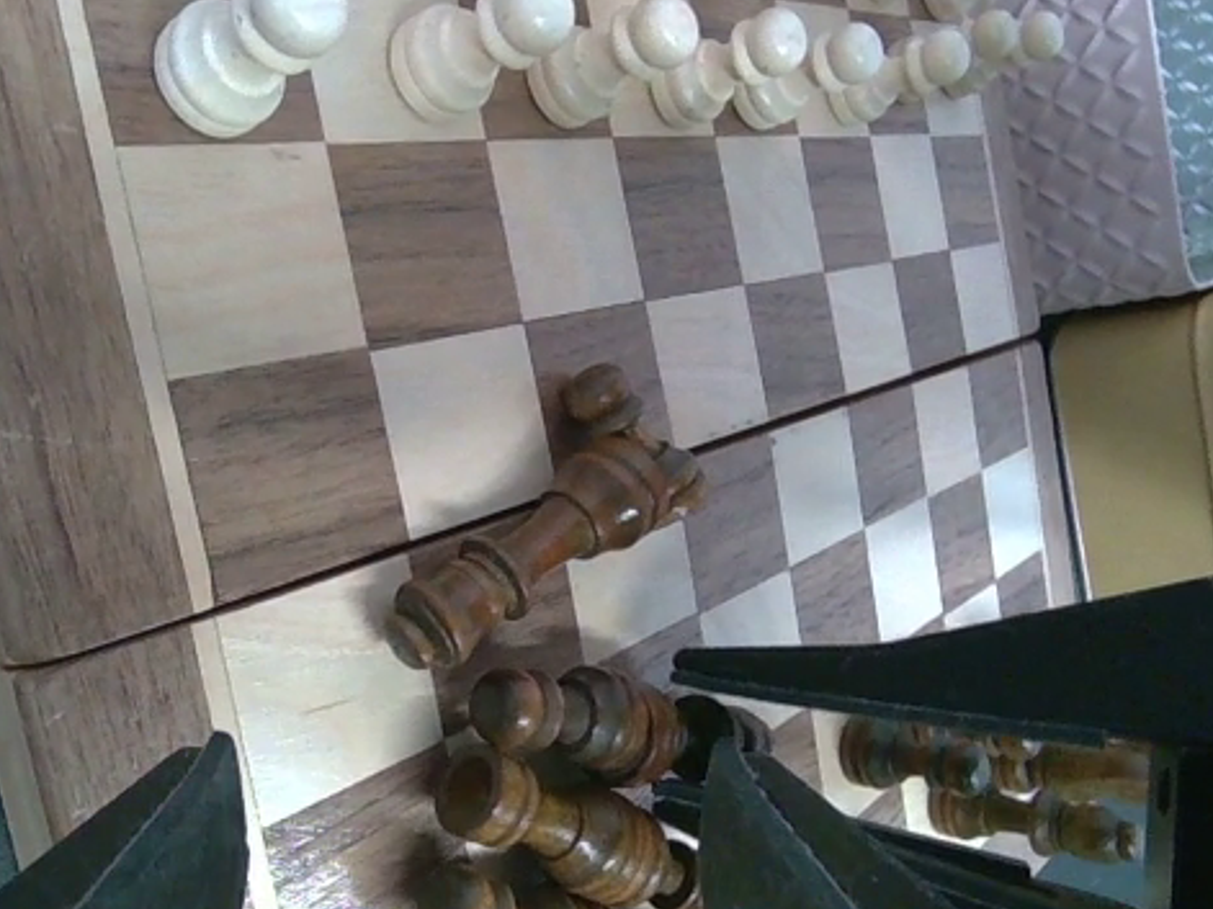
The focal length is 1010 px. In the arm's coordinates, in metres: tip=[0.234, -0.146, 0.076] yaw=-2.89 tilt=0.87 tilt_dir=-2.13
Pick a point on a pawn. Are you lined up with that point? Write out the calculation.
Pawn: pixel (222, 60)
Spot straight below the gripper: (251, 740)
Gap right in the image: about -0.014 m
Gap up in the image: about 0.082 m
Image right, in the arm's axes = (cos(yaw), sin(yaw)) = (cos(-2.89), sin(-2.89)) = (-0.969, -0.249)
Image up, in the arm's axes = (-sin(yaw), cos(yaw)) = (0.249, -0.969)
Move = gap right * image right + gap up * image up = -0.014 * (-0.969, -0.249) + 0.082 * (0.249, -0.969) = (0.034, -0.076) m
New position = tip + move = (0.234, -0.146) + (0.034, -0.076) = (0.268, -0.222) m
Distance to move = sqrt(0.034^2 + (-0.076)^2) = 0.083 m
Lined up (within 0.02 m)? 0.083 >= 0.02, so no
